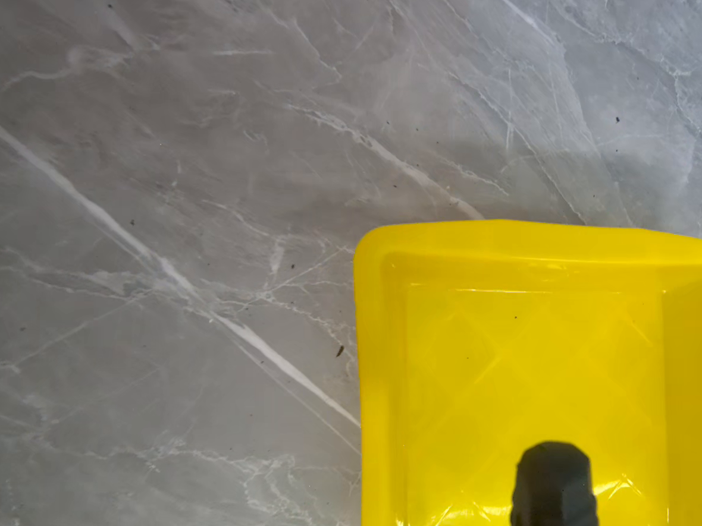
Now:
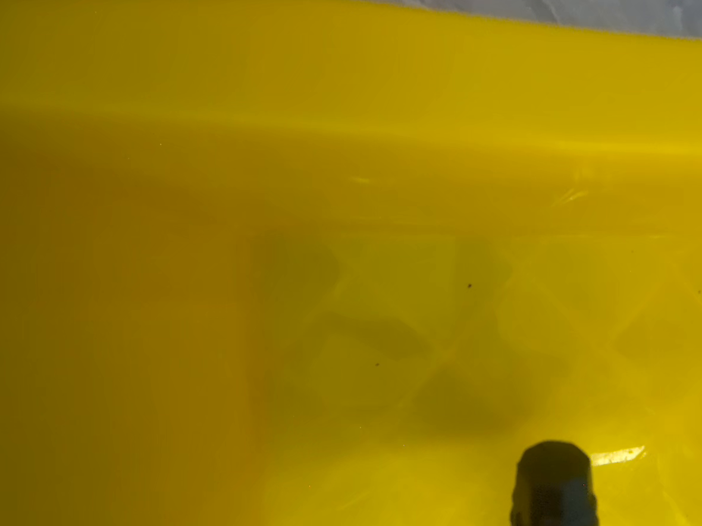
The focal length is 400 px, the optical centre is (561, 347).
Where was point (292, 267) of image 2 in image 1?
[426, 309]
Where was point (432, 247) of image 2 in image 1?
[496, 299]
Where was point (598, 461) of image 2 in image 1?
[583, 416]
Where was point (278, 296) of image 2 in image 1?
[419, 324]
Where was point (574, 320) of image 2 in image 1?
[569, 337]
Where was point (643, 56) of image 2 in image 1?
[599, 234]
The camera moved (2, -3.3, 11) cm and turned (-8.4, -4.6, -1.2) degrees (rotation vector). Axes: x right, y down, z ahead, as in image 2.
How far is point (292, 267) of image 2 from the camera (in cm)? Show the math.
In image 1: (426, 309)
Lens distortion: small
Corrected for the turn = (426, 309) rotated by (8.4, 4.6, 1.2) degrees = (459, 248)
Shift in x = 459 - 292 = 167 px
Pixels from centre = 459 - 561 = -102 px
Depth = (focal length * move right - pixels from centre * move ahead) / shift = (400 * 2 - (-102) * 11) / 167 = (800 - (-1122)) / 167 = 1922 / 167 = 11.5 cm
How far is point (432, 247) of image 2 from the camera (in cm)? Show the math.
In image 1: (496, 299)
Lens distortion: small
Corrected for the turn = (496, 299) rotated by (8.4, 4.6, 1.2) degrees = (529, 238)
Shift in x = 529 - 432 = 97 px
Pixels from centre = 529 - 561 = -32 px
Depth = (focal length * move right - pixels from centre * move ahead) / shift = (400 * 2 - (-32) * 11) / 97 = (800 - (-352)) / 97 = 1152 / 97 = 11.9 cm
